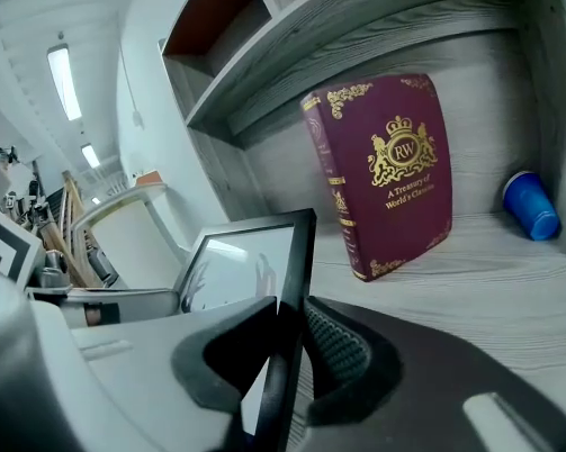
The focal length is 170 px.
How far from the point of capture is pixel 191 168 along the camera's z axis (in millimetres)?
702

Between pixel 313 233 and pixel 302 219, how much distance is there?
15mm

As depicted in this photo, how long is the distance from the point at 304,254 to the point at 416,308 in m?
0.13

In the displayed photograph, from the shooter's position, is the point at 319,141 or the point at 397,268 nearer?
the point at 319,141

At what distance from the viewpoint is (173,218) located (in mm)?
1360

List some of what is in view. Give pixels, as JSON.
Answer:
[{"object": "small blue cup", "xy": [530, 205]}]

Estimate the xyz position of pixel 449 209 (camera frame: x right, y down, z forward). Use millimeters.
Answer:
(225, -19, 171)

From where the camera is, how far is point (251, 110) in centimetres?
34.1

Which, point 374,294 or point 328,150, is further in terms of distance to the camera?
point 374,294

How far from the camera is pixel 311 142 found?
0.32 metres

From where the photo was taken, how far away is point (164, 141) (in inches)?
30.08

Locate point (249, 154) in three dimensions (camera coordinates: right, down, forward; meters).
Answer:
(-0.094, -0.196, 0.442)

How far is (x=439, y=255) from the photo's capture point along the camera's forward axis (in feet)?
0.57

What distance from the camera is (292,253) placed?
130 mm

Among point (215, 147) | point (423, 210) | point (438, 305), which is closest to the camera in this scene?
point (438, 305)

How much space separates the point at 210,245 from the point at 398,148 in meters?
0.22

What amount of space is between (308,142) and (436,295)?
327 mm

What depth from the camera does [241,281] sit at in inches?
5.45
